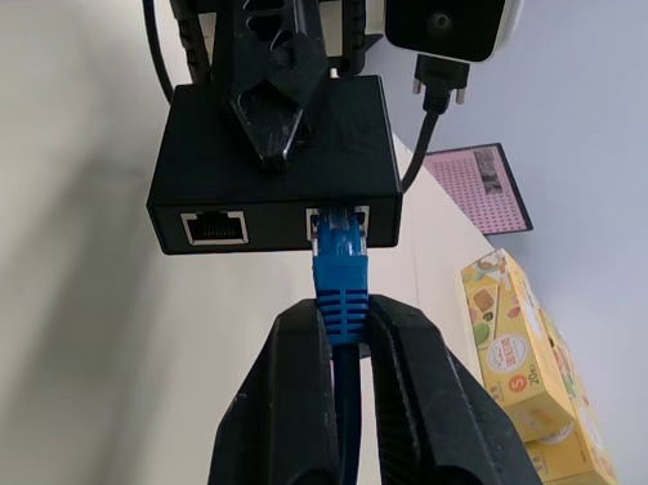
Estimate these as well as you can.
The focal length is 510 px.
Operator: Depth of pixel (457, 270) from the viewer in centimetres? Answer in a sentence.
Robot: It's 63.7 centimetres away.
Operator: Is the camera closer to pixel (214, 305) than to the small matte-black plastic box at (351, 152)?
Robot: No.
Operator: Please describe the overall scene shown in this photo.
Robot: A dark gripper in the foreground holds a blue connector at a port on a black box, while another dark mechanical part is positioned over the box. Yellow printed boxes and a pink panel with a grid of markings are visible to the right. The surrounding surfaces are pale.
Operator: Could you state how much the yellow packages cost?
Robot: The price of the yellow packages cannot be determined from this photo.
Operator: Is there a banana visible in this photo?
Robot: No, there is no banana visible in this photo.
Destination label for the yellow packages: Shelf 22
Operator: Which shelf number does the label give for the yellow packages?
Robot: The label gives shelf number 22 for the yellow packages.
